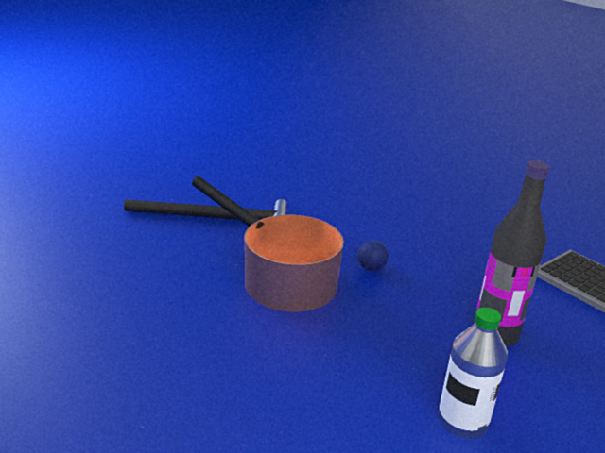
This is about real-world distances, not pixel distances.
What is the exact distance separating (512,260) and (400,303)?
0.232m

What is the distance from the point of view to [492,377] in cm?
82.5

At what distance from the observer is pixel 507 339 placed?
3.427 ft

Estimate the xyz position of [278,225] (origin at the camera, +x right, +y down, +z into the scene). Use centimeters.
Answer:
(-4.4, -0.3, 119.9)

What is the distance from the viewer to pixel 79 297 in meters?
1.097

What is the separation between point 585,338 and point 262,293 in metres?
0.539

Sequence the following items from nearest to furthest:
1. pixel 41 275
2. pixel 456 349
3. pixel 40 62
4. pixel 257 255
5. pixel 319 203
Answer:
1. pixel 456 349
2. pixel 257 255
3. pixel 41 275
4. pixel 319 203
5. pixel 40 62

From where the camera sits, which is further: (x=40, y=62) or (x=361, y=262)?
(x=40, y=62)

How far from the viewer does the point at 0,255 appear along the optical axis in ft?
3.922

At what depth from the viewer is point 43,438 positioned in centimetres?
83.3

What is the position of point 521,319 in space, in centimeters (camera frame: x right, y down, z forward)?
(34.4, 14.7, 103.4)

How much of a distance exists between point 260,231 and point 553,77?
1.765 metres

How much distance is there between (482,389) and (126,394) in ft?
1.571

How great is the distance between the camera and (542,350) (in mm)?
1048

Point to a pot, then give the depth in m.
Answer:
[285, 247], 1.226 m

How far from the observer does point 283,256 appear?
1.233m

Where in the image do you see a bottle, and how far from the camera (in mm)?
[474,377], 826 mm

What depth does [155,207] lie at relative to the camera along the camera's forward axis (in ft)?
4.436

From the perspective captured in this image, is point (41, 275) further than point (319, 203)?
No
